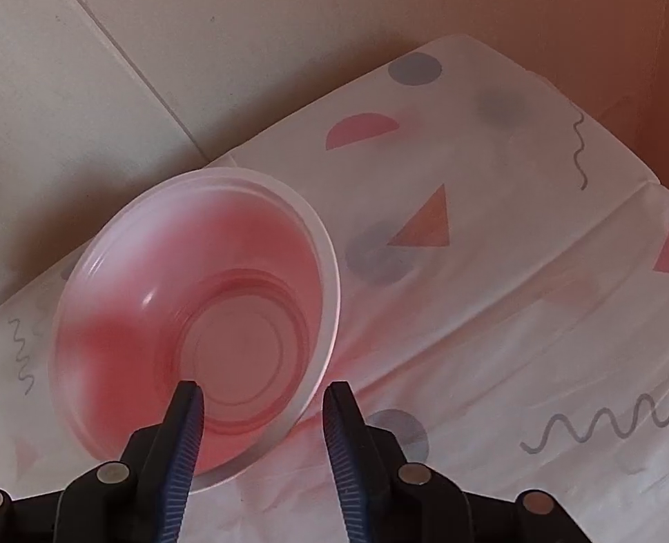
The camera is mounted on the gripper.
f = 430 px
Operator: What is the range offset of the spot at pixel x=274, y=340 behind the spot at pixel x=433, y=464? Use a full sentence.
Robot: The difference in camera distance, the spot at pixel x=274, y=340 minus the spot at pixel x=433, y=464, is 3.8 centimeters.
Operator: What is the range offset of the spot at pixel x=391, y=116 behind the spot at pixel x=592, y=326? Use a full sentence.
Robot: The difference in camera distance, the spot at pixel x=391, y=116 minus the spot at pixel x=592, y=326, is 7.4 centimeters.
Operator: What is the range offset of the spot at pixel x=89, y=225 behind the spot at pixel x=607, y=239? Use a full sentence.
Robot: The difference in camera distance, the spot at pixel x=89, y=225 minus the spot at pixel x=607, y=239, is 12.5 centimeters.
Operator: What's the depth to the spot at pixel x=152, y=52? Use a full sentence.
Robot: Measured from the camera, the spot at pixel x=152, y=52 is 20.8 centimeters away.
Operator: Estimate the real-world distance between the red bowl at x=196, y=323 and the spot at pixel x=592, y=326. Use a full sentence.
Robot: Measured point to point, the red bowl at x=196, y=323 and the spot at pixel x=592, y=326 are 16.4 centimeters apart.
